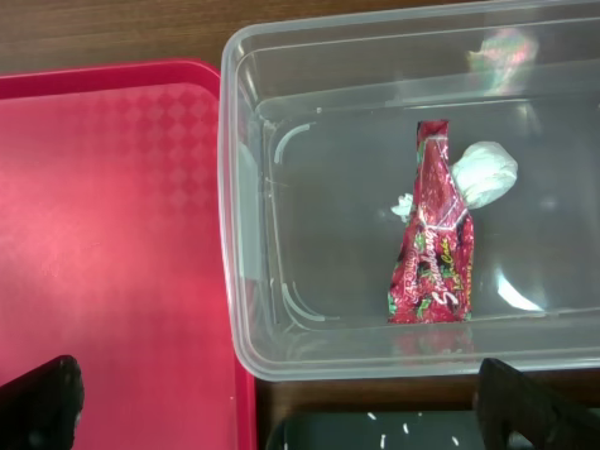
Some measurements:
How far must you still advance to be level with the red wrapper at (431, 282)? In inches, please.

6.3in

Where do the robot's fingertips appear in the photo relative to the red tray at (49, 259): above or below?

below

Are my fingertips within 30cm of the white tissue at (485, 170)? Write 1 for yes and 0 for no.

1

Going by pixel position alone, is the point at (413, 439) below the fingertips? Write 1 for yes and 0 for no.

1

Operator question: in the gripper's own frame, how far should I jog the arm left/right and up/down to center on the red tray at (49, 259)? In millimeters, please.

left 176mm, down 82mm

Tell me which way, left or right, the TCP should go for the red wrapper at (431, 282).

right

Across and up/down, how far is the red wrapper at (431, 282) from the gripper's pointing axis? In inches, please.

right 3.9in, down 2.9in

